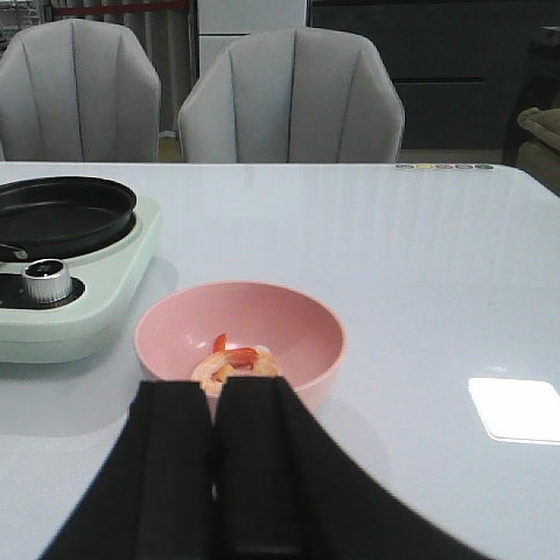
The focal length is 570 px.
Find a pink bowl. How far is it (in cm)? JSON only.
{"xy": [271, 315], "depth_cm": 41.0}
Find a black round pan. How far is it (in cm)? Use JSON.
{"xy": [51, 216], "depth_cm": 55.4}
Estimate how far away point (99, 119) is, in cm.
174.6
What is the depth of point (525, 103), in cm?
193.2
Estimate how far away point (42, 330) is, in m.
0.377
